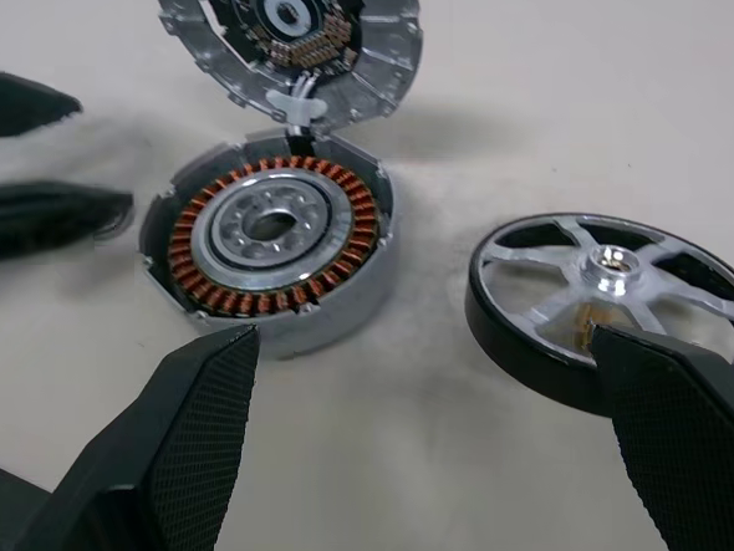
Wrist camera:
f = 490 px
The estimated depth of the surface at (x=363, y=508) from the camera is 14.1cm.
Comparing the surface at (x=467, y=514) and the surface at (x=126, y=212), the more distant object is the surface at (x=126, y=212).
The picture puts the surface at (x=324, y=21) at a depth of 16.5cm.
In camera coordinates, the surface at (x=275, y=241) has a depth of 17.7cm.
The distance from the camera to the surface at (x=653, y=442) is 7.8cm.
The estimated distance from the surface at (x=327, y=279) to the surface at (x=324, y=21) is 8.6cm.
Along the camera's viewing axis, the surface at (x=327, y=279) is 16.6cm out.
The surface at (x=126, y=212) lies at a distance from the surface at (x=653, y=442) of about 22.2cm.
